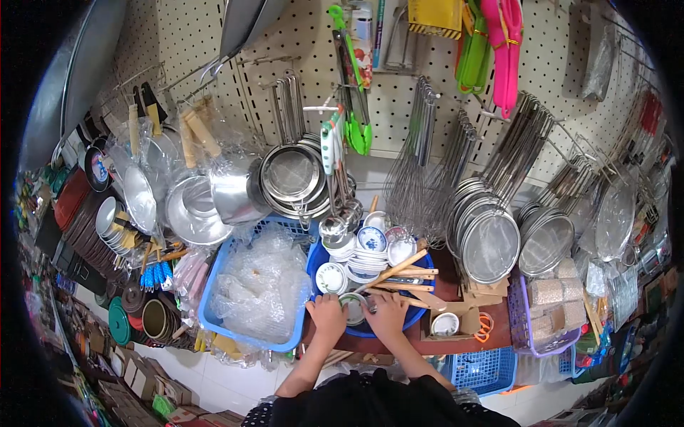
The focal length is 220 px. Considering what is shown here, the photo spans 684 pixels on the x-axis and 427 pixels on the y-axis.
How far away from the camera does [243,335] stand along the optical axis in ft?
1.44

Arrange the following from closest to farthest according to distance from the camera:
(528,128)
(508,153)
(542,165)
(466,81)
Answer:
(466,81)
(528,128)
(508,153)
(542,165)

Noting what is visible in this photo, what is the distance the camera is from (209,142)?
1.120ft

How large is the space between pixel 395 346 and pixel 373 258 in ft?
0.75

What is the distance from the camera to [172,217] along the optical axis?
1.226ft

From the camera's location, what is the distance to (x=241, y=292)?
557 millimetres

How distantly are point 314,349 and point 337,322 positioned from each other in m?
0.09

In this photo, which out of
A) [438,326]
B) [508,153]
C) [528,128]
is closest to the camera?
[528,128]

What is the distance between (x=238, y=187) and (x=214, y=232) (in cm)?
17.9

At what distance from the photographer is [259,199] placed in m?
0.44

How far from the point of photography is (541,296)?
432 mm

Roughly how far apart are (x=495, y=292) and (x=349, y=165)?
0.60 metres

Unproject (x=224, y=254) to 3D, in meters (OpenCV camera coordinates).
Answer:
(-0.405, 0.126, 0.615)

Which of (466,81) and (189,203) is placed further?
(189,203)

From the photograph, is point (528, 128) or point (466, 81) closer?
point (466, 81)

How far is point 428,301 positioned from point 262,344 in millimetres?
421

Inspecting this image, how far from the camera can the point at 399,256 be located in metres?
0.56

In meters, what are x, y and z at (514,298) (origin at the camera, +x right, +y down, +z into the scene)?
(0.569, 0.288, 0.562)

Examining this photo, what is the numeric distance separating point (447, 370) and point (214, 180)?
3.724 feet

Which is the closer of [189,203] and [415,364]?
[415,364]

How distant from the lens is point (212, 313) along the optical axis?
0.49m

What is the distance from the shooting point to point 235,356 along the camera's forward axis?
79.0cm

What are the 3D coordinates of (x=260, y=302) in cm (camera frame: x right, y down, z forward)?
(-25.8, 24.7, 55.0)
